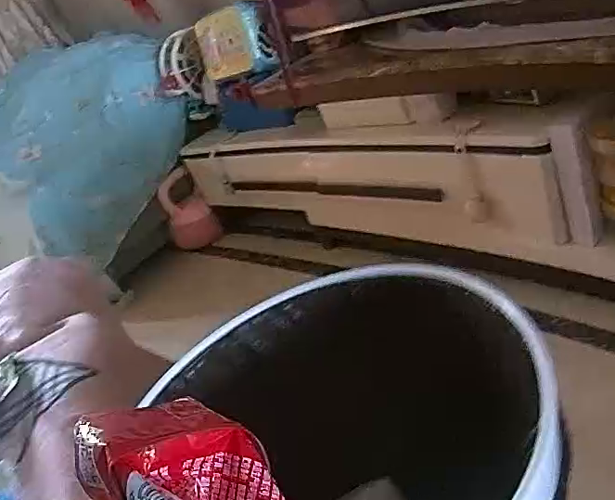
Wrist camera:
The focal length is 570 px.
- Report the depth value at the spot at (134, 144). (in centimeters) Tell me briefly.
- Maybe 160.4 cm.
- How much further away from here is the spot at (120, 25) than the spot at (586, 316), in centimeters? Tell me briefly.
- Something like 109.1 cm.
- Tell me which of the spot at (139, 332) and the spot at (448, 153) sits nearer to the lens. Tell me briefly.
- The spot at (448, 153) is the nearer one.
- Depth of the spot at (577, 357) from the viewer, in centimeters? Tell me briefly.
- It's 84.0 cm away.
